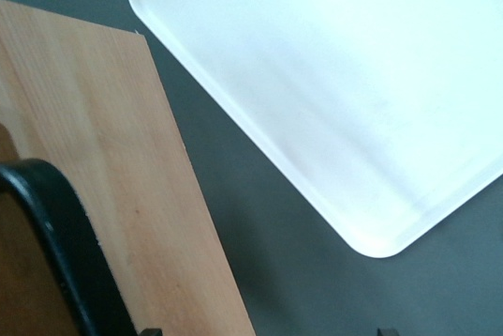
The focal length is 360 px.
the handle located at (70, 257) lateral side: Left
estimated depth of the handle located at (70, 257): 10 cm
